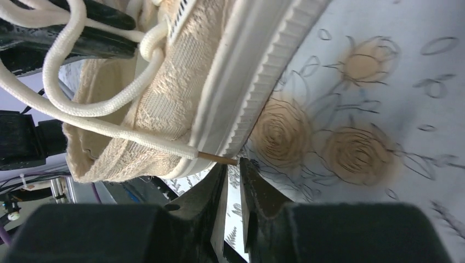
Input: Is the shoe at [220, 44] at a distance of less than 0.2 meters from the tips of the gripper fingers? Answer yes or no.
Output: yes
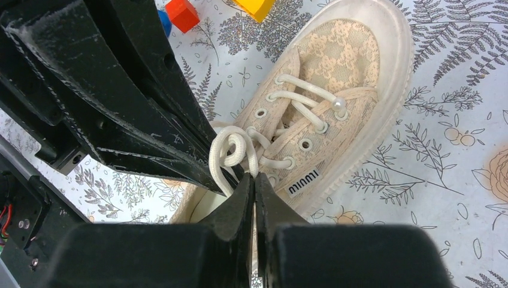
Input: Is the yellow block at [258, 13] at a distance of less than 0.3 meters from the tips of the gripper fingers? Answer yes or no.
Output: yes
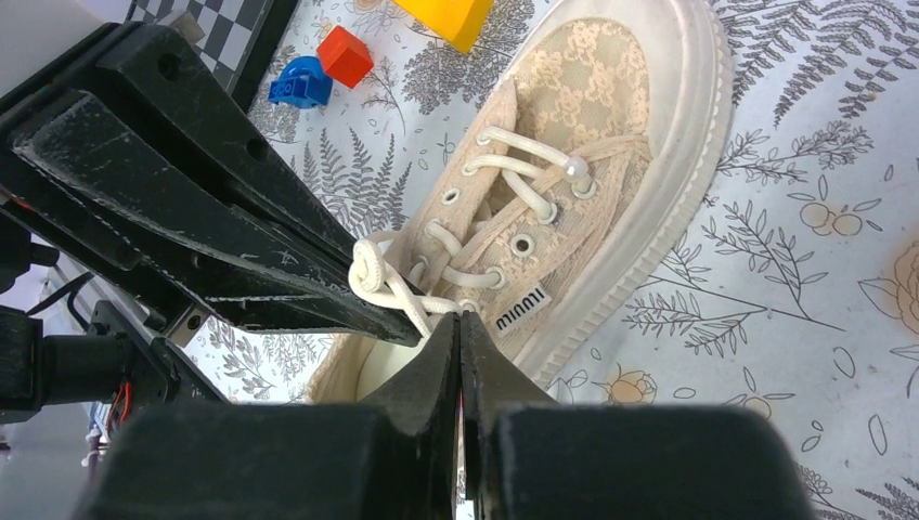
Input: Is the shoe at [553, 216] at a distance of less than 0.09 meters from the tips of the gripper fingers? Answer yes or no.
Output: yes
